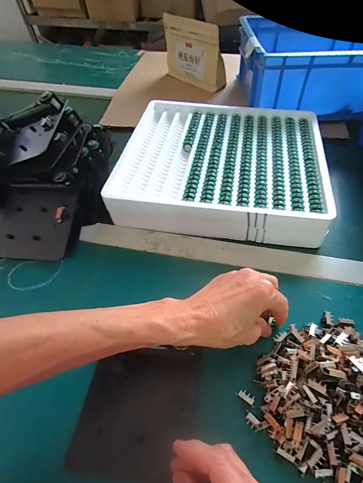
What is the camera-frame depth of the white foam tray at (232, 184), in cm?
46.2
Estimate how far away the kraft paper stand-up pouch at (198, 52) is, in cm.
65.9
